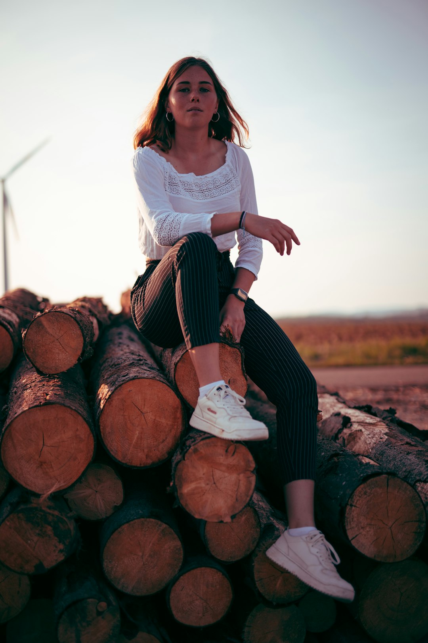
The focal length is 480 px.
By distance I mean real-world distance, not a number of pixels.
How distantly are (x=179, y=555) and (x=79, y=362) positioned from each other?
1267mm

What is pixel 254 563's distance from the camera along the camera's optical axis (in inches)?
94.7

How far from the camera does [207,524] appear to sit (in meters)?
2.41

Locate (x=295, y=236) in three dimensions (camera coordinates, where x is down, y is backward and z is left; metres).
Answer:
(-0.44, -2.47, -0.42)

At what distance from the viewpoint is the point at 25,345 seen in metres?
2.73

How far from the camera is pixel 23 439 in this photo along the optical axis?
236cm

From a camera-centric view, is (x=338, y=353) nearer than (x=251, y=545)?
No

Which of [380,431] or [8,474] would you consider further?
[380,431]

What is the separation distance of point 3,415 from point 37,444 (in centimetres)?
46

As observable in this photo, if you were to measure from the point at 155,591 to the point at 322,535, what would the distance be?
88 cm

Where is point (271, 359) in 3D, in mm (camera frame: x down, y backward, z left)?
(211, -2637, -318)

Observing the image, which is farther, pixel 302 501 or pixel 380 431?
pixel 380 431

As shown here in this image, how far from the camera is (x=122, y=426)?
2422 mm

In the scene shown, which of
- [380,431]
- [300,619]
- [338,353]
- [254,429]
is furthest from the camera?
[338,353]

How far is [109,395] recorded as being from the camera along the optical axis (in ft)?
7.93

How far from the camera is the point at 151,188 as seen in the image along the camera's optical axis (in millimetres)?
2809

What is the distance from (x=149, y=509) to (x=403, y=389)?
7.54 metres

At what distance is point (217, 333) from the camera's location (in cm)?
231

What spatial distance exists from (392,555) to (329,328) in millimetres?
48197

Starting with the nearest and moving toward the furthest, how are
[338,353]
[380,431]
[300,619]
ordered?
1. [300,619]
2. [380,431]
3. [338,353]

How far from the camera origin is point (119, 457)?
2.43 metres

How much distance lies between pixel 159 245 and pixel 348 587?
2042 mm

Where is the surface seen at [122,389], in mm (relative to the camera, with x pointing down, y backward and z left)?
(347, -2428, 463)
